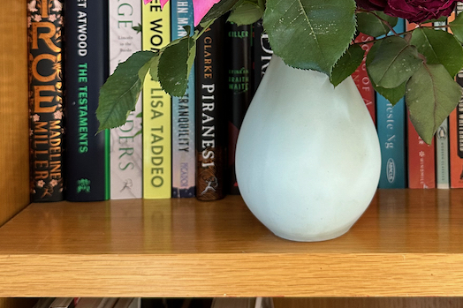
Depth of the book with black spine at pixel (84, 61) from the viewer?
981 millimetres.
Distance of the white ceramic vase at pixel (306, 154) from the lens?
853 millimetres.
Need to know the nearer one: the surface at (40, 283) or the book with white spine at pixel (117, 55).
The surface at (40, 283).
